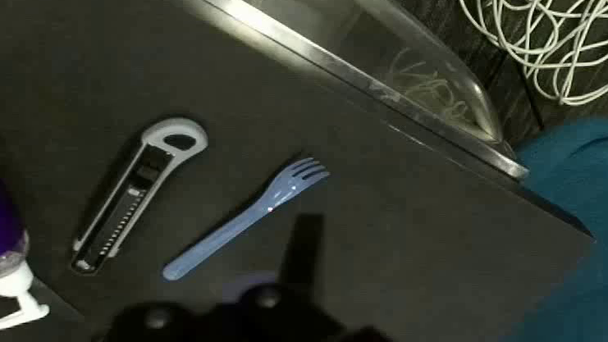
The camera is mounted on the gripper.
<question>Guess how far the point at (57, 212) is from the lens.
a: 6.9 cm b: 25.2 cm c: 13.2 cm d: 48.2 cm</question>
<answer>d</answer>
<question>How far off is the point at (298, 58) from the point at (491, 31)?
a: 101.1 cm b: 13.1 cm c: 51.2 cm d: 25.9 cm</question>
<answer>a</answer>
<question>the camera and the point at (186, 140) less than 20 cm apart?
a: Yes b: No</question>
<answer>b</answer>
<question>Estimate the true distance between the point at (57, 212) and the point at (186, 140).
a: 11.8 cm b: 24.9 cm</question>
<answer>a</answer>
<question>i need the depth for the point at (298, 58)
a: 25.6 cm b: 45.3 cm</question>
<answer>b</answer>
<question>Please give distance of the point at (410, 149) from the point at (49, 254).
a: 14.1 cm b: 29.7 cm</question>
<answer>b</answer>
<question>Is the point at (49, 254) more distant from the camera than 90 cm?
a: No b: Yes</question>
<answer>a</answer>
<question>Between the point at (319, 162) and the point at (491, 31), which is nearer the lens?
a: the point at (491, 31) b: the point at (319, 162)</question>
<answer>b</answer>
